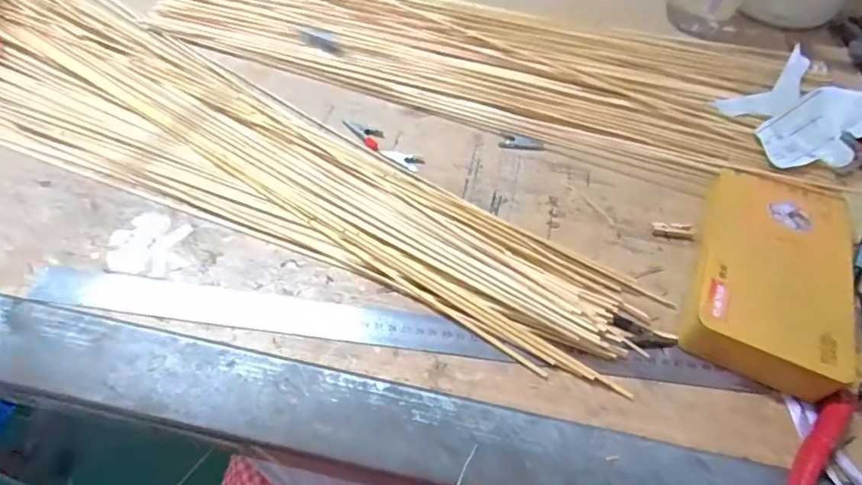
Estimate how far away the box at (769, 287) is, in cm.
41.6
